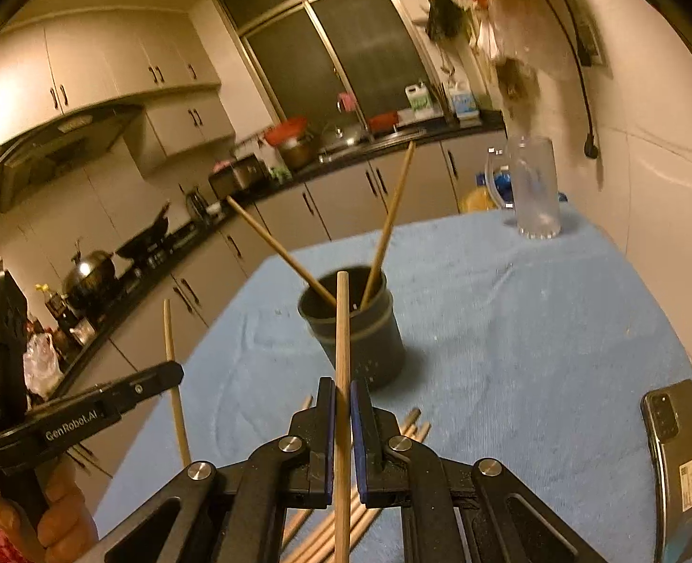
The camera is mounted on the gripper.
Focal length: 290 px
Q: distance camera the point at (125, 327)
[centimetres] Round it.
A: 81 centimetres.
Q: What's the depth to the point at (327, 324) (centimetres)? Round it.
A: 23 centimetres.
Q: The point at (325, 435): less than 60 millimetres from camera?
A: No.
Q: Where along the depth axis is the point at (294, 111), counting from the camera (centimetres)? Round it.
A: 186 centimetres.
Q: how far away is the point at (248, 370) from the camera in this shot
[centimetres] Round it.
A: 37 centimetres.
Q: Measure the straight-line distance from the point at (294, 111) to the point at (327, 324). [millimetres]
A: 2103 millimetres.
